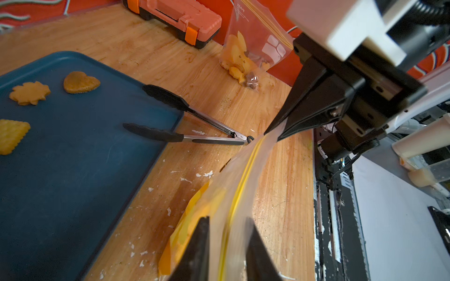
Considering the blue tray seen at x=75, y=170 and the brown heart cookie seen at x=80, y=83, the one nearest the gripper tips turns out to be the blue tray.
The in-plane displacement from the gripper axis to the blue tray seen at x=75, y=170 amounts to 0.219 m left and 0.056 m down.
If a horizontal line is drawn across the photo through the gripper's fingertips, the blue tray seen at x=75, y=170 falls above it.
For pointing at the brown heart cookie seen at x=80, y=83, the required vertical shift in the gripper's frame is up.
